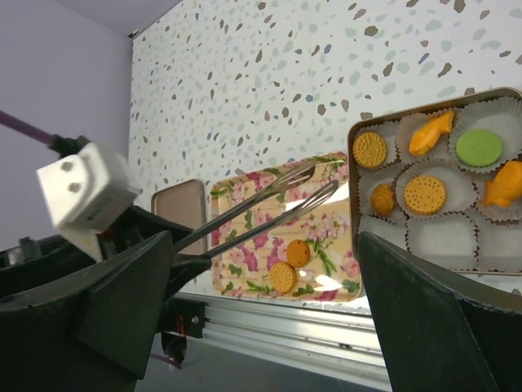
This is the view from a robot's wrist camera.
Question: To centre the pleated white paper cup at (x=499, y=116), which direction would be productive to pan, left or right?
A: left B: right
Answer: B

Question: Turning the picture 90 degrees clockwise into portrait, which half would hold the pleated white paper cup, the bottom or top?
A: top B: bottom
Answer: B

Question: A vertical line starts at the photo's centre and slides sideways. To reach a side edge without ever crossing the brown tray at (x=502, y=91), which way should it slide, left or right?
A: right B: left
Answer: B

